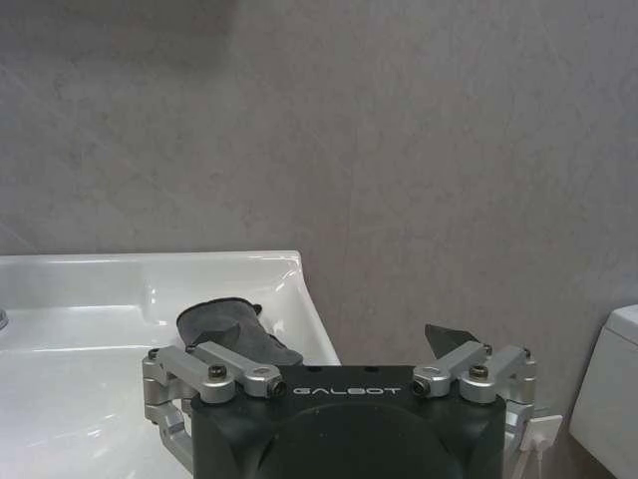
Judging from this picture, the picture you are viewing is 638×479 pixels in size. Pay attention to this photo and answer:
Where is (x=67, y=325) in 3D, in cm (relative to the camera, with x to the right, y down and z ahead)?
(-31.4, 10.6, 49.1)

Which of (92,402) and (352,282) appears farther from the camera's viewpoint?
(352,282)

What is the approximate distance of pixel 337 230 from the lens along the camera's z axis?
622 mm

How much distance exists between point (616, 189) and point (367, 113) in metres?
0.521

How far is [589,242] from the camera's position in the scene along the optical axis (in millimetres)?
753

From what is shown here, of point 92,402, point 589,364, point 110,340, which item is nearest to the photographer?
point 92,402

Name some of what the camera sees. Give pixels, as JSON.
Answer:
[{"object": "towel", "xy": [236, 334]}]

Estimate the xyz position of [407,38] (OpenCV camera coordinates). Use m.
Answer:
(0.131, -0.288, 0.546)

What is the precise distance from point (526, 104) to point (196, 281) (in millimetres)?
584

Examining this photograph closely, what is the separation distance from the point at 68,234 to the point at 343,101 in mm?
422

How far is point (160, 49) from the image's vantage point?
0.479m

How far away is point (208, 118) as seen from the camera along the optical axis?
52.0 centimetres

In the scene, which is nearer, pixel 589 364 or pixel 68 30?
pixel 68 30

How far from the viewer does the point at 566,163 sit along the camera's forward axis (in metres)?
0.680

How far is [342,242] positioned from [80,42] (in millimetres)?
437

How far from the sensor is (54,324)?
1.609 feet

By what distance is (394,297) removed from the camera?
0.692 metres

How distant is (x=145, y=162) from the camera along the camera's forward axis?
519 mm
